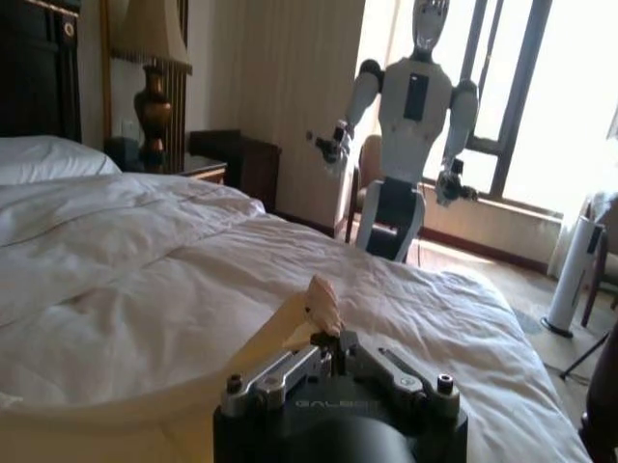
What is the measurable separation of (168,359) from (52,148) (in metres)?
1.19

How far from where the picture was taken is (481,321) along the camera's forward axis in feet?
2.98

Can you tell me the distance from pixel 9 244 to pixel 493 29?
4.24 m

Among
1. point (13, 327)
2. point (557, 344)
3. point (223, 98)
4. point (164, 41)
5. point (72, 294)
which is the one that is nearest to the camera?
point (13, 327)

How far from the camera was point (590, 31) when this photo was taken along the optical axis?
10.843ft

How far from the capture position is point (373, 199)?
1471mm

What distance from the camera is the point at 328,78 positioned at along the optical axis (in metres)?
3.02

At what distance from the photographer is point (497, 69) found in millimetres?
3569

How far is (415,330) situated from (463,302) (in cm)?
28.7

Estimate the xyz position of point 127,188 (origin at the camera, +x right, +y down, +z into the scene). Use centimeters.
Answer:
(-64.4, -12.9, 108.4)

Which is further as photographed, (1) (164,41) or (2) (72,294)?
(1) (164,41)

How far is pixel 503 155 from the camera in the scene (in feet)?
12.17

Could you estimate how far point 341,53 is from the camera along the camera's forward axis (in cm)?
296.1

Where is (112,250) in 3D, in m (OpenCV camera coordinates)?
(-0.504, 0.023, 0.782)

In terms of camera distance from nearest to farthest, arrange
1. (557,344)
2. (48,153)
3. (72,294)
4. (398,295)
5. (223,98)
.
(72,294)
(398,295)
(48,153)
(557,344)
(223,98)

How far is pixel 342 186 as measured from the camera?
3.21m

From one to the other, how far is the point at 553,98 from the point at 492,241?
1.34 meters

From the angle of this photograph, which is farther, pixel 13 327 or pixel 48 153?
pixel 48 153

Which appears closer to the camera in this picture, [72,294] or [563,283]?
[72,294]

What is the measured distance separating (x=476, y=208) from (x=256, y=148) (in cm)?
268.2

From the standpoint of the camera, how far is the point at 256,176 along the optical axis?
278.2cm

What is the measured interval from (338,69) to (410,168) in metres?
1.87

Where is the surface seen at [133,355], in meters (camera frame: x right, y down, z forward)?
(-0.325, 0.160, 0.564)
